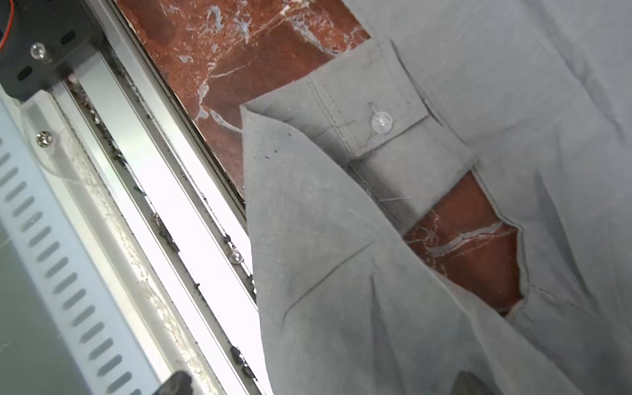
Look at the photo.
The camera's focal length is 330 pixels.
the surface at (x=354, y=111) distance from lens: 183 mm.
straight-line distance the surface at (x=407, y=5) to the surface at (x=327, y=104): 78 mm.
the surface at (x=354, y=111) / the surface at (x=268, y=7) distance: 88 mm.
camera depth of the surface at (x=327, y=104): 184 mm.
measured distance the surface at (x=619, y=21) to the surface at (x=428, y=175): 127 mm.
